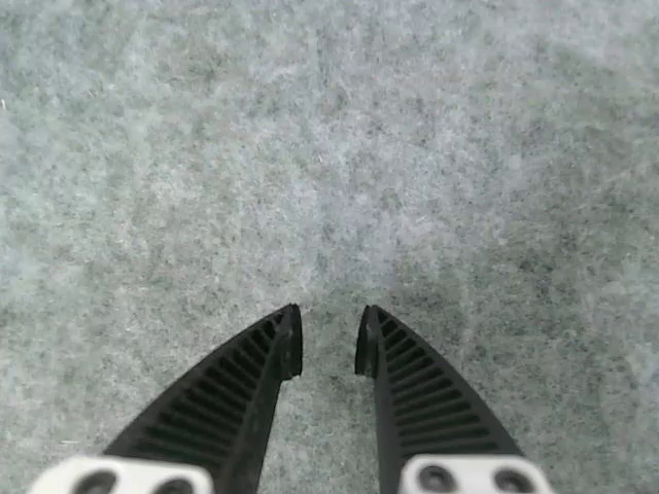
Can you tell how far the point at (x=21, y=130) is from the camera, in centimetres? approximately 14.7 cm
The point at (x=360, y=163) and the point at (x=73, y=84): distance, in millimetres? approximately 94 mm
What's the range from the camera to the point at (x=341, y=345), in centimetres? approximately 13.7 cm
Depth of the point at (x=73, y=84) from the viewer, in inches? approximately 5.8 in
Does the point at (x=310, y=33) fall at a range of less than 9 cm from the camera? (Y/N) N
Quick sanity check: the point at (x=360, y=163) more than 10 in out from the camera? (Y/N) N
